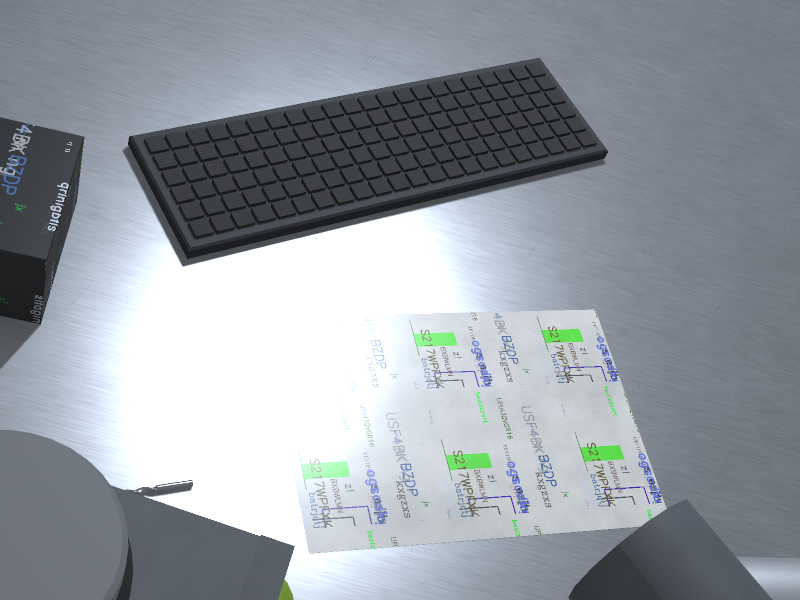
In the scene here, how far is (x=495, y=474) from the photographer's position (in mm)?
1084

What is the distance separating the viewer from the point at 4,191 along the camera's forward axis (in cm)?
102.6

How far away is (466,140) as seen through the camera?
1283 millimetres

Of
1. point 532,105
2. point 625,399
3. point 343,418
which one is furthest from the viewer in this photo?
point 532,105

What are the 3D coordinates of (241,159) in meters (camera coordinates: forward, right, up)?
(1.192, -0.136, 0.120)

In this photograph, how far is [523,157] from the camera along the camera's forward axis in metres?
1.284

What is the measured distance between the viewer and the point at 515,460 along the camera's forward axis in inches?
43.18

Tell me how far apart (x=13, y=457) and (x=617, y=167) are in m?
0.973

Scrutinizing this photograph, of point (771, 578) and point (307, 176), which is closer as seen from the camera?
point (771, 578)

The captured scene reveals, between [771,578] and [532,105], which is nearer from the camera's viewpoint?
[771,578]

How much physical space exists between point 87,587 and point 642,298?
0.883 metres

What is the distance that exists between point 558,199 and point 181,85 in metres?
0.359

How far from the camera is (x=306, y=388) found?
3.565ft

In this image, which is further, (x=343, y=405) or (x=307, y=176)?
(x=307, y=176)

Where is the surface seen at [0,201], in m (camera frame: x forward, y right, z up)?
(1.019, -0.293, 0.072)

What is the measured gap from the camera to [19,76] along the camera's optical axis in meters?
1.207

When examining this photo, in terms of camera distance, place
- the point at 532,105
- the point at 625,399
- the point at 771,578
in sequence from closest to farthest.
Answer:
the point at 771,578
the point at 625,399
the point at 532,105

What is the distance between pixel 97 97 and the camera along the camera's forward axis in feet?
3.988

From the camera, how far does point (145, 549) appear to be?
1.937ft

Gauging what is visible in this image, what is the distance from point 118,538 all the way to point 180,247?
28.56 inches

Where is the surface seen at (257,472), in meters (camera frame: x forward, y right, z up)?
(1.030, -0.106, -0.128)

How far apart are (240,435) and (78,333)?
0.148 metres

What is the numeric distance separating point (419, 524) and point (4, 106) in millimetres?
503
